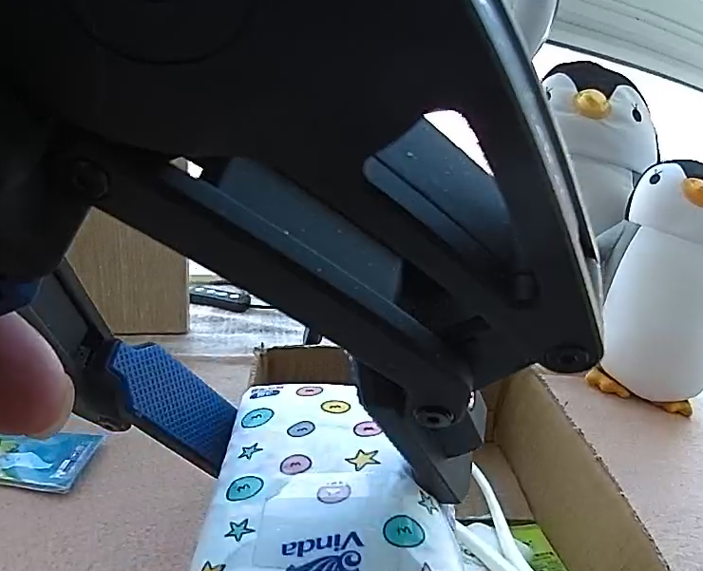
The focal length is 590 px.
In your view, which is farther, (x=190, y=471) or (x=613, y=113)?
(x=613, y=113)

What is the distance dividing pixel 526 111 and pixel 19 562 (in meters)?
0.298

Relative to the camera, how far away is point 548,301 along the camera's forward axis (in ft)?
0.251

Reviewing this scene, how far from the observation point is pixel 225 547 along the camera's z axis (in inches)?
3.93

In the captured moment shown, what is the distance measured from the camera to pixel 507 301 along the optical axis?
0.260 feet

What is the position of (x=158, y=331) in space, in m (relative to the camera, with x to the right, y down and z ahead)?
(-0.171, 0.036, 0.507)

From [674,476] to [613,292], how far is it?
15.5cm

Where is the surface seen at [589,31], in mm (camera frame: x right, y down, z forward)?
(258, -295, 575)

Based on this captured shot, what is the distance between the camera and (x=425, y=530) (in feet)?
0.345

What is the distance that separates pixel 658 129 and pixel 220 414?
0.702 meters

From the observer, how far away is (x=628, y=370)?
0.439 meters

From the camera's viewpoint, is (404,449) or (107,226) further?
(107,226)

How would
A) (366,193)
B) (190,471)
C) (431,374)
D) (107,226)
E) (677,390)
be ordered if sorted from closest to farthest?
1. (366,193)
2. (431,374)
3. (190,471)
4. (677,390)
5. (107,226)

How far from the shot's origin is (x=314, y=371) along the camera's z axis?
13.35 inches

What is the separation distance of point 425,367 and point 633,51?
0.661m

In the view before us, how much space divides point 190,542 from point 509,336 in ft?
0.783

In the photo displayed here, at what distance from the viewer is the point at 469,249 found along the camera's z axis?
0.077 metres

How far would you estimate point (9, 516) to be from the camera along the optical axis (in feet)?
0.872

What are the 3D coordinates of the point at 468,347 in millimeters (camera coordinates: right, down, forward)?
(19, 9, 92)

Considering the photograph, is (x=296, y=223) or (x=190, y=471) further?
(x=190, y=471)

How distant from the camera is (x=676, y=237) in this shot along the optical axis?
0.408 m

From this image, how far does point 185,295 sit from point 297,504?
418 millimetres

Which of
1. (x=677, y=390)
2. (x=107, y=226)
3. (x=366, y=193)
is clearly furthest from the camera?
(x=107, y=226)
